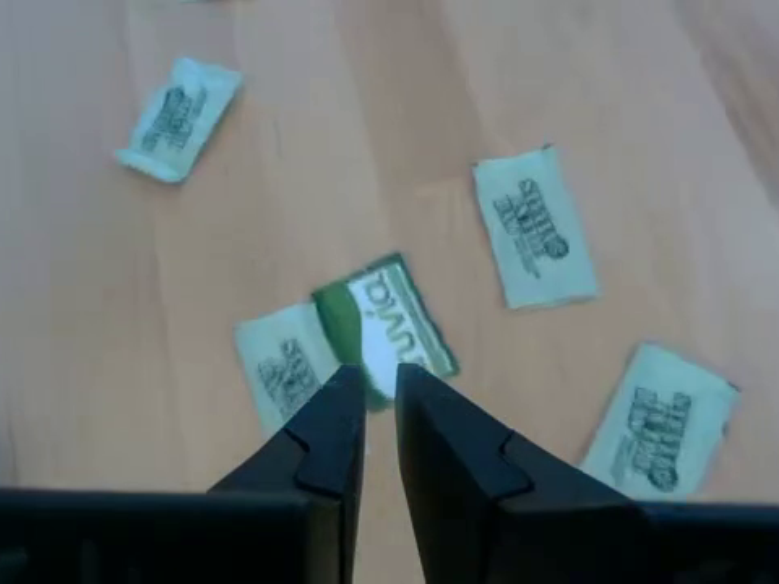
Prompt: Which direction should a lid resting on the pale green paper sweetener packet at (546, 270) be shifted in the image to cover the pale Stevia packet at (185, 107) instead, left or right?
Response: Left.

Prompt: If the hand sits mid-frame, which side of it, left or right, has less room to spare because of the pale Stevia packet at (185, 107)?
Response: Left.

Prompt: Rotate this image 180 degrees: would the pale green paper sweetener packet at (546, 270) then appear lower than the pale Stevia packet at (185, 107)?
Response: No.

